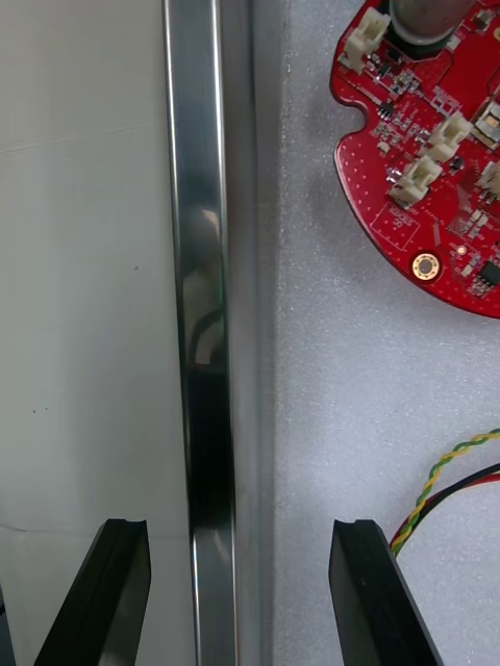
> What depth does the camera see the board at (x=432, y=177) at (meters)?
0.086
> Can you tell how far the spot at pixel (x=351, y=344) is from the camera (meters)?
0.114
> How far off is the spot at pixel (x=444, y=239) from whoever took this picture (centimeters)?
9.2
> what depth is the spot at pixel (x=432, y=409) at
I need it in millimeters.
116
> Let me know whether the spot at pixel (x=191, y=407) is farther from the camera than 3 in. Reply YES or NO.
YES
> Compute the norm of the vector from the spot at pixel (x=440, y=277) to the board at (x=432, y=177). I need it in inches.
0.9
